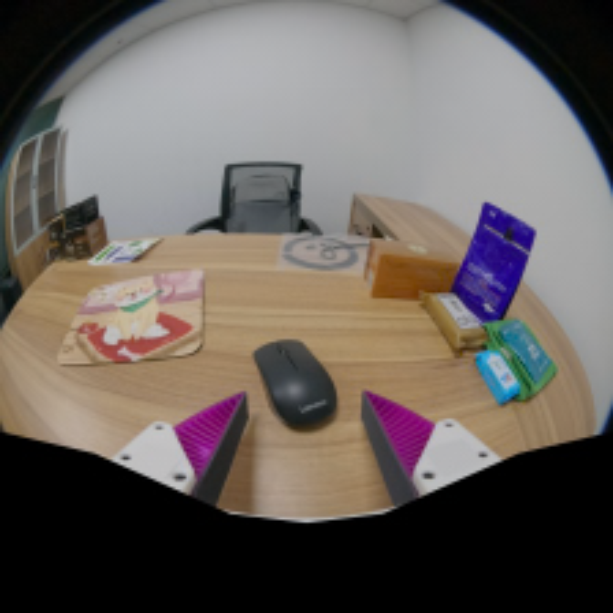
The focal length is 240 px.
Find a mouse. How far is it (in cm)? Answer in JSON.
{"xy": [302, 392], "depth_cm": 19.4}
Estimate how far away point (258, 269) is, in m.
0.418
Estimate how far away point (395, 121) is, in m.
1.183
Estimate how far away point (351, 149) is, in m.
1.333
